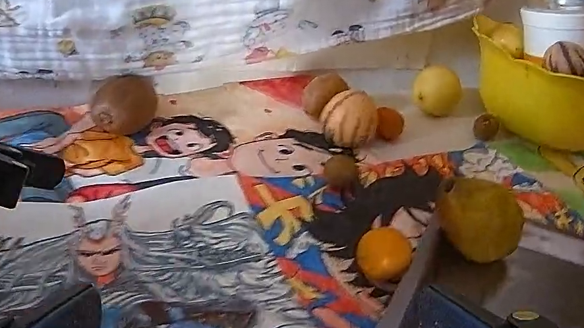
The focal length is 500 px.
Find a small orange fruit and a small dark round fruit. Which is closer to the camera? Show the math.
Small orange fruit: pixel (384, 250), depth ≈ 29.3 cm
Small dark round fruit: pixel (486, 126), depth ≈ 47.2 cm
Comparison: 29.3 < 47.2
Answer: small orange fruit
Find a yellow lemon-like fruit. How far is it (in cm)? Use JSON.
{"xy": [436, 87], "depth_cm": 49.5}
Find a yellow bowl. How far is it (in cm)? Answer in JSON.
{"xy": [559, 110], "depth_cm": 41.7}
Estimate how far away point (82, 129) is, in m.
0.431
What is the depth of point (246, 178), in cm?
37.6
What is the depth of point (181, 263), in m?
0.298
